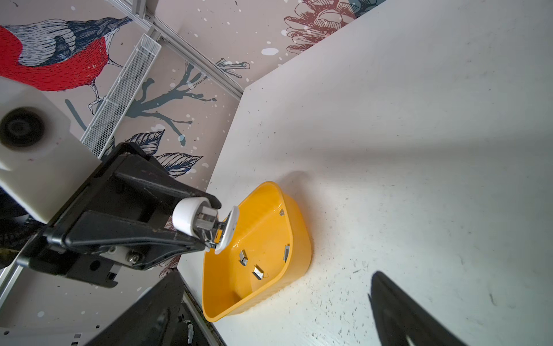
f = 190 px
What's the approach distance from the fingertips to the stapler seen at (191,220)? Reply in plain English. Ignoring sideways offset, the stapler seen at (191,220) is ahead of the fingertips along the gripper's axis by 3.7 centimeters.
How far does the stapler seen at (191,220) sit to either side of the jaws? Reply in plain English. With respect to the gripper tips, the lateral displacement of the stapler seen at (191,220) is 5.2 centimeters to the left.
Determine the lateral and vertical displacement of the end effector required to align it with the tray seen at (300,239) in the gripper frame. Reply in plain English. Aligning the claw with the tray seen at (300,239) in the gripper's frame takes 3.9 centimeters to the right and 12.7 centimeters down.
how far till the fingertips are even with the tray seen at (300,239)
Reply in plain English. Measured along the approach axis, the fingertips are short of the tray seen at (300,239) by 15.0 centimeters.
